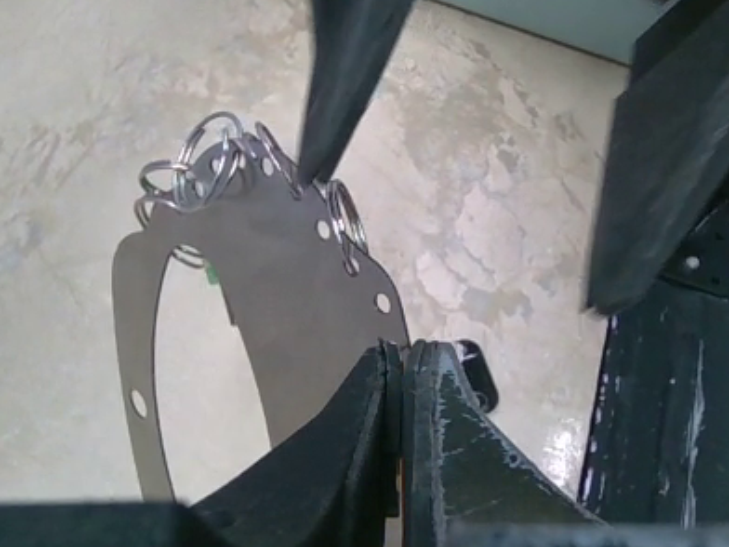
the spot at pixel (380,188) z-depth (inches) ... 21.7
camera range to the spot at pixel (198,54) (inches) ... 23.2
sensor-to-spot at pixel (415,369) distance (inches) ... 5.3
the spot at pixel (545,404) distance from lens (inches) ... 19.1
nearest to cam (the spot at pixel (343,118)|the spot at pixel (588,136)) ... spot at pixel (343,118)
